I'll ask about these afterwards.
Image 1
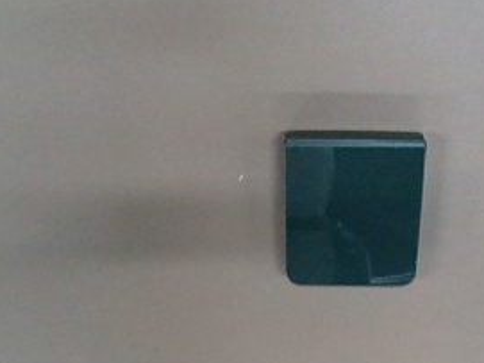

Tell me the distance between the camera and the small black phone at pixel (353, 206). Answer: 361 mm
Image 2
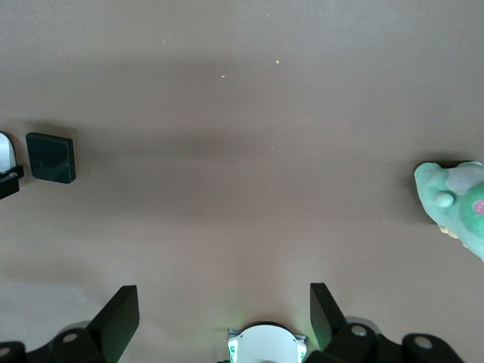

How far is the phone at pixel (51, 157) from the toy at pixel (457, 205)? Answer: 644 mm
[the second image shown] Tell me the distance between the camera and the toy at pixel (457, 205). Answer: 400 mm
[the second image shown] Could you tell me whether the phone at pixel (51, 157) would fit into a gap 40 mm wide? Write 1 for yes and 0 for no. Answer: 0
